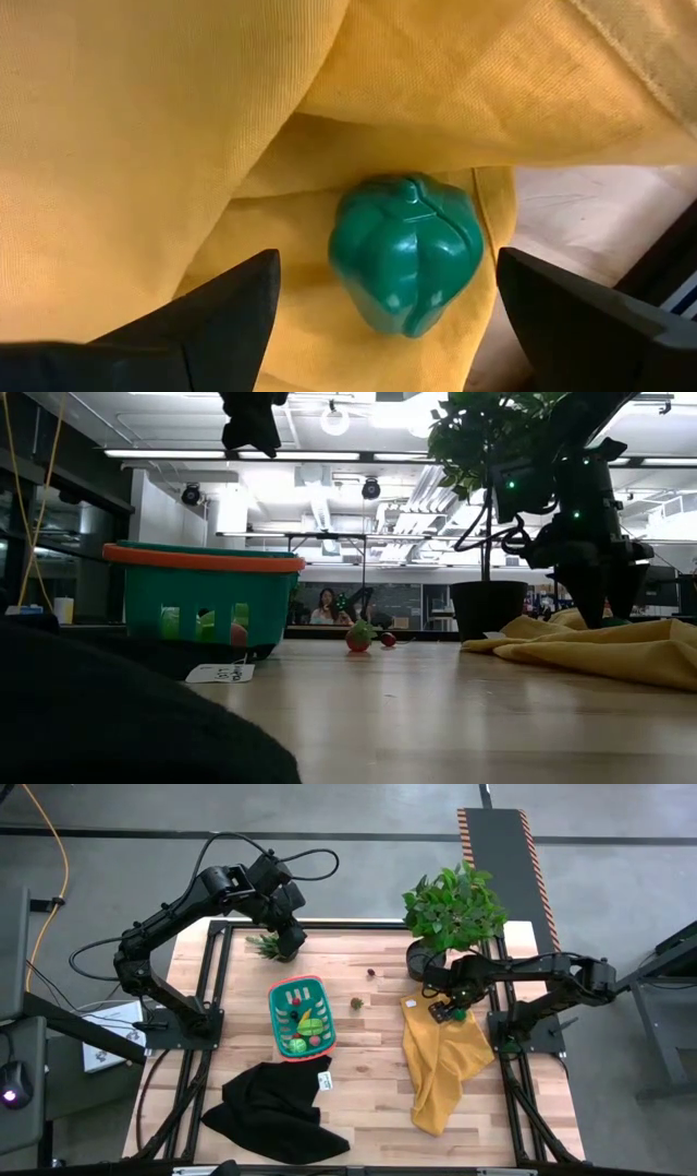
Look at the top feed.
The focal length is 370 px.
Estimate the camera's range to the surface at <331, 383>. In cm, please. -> It's about 14.4 centimetres away.
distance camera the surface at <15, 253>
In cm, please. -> 11.8 centimetres, roughly.
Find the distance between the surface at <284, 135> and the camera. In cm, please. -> About 11.5 centimetres.
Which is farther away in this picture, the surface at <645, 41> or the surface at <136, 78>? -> I'd go with the surface at <136, 78>.
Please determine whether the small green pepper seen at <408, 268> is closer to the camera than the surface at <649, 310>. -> No.
